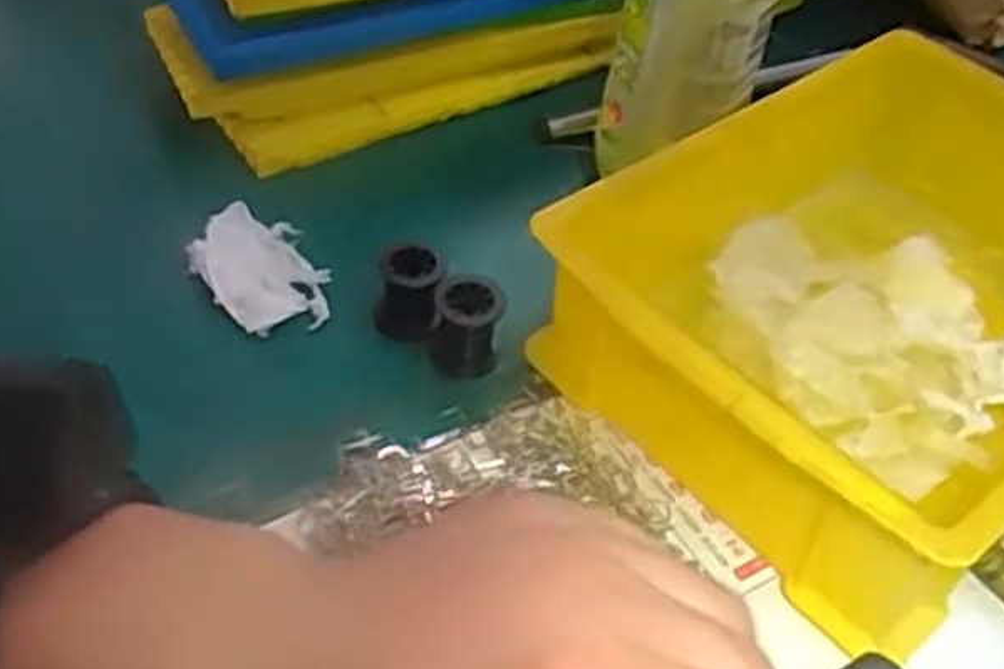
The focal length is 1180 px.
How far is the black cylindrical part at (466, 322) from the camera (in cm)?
46.0
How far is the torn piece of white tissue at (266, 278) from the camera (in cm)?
48.1
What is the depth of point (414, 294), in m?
0.456
